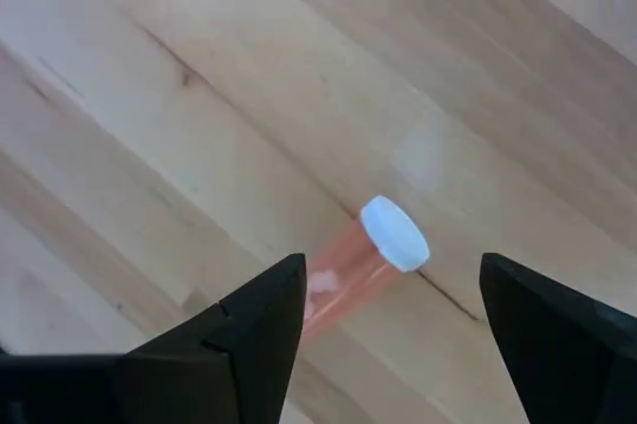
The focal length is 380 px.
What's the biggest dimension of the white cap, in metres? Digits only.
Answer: 0.028
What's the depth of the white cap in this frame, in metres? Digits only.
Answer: 0.127
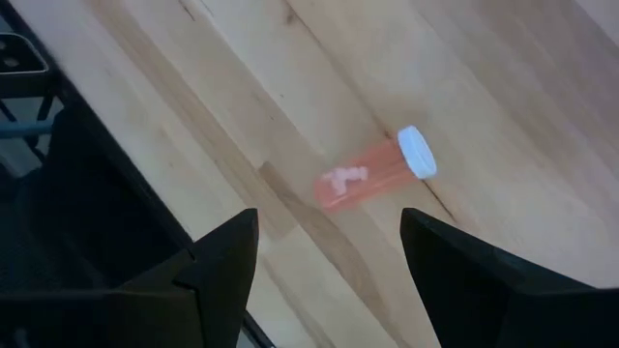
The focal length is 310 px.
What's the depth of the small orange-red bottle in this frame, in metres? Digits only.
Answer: 0.168
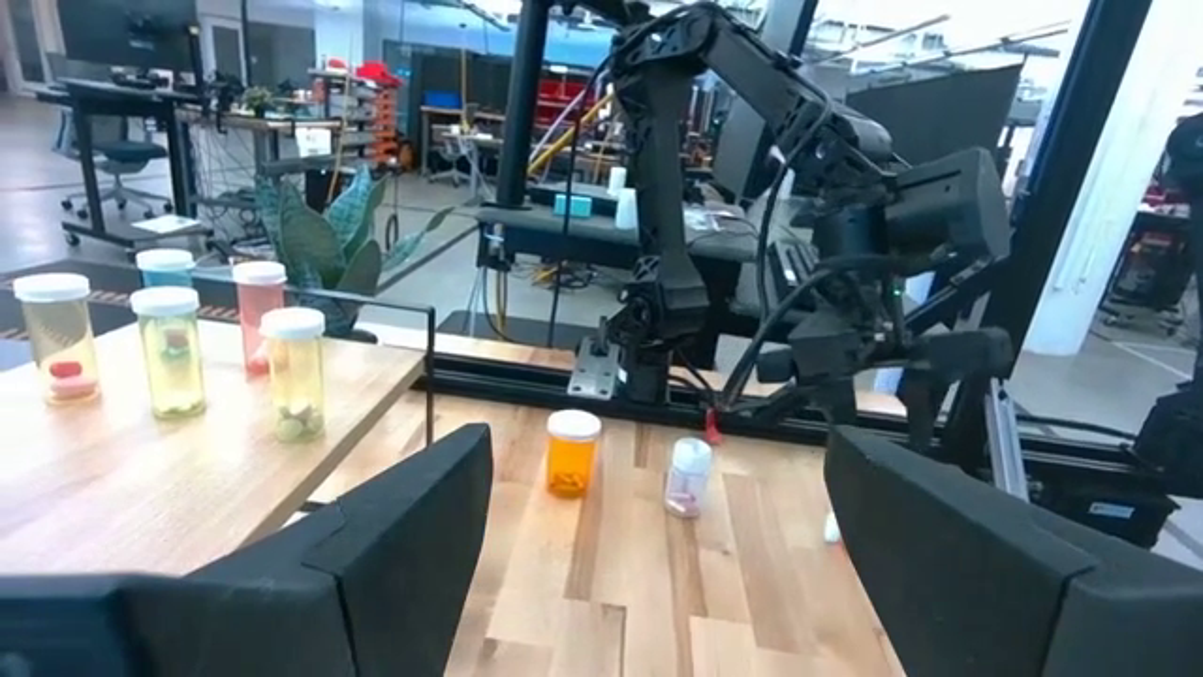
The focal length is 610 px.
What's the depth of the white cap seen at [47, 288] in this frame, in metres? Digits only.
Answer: 0.288
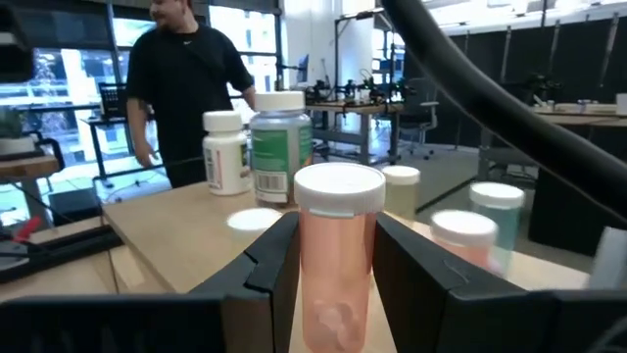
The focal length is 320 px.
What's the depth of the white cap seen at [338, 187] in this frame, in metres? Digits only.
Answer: 0.090
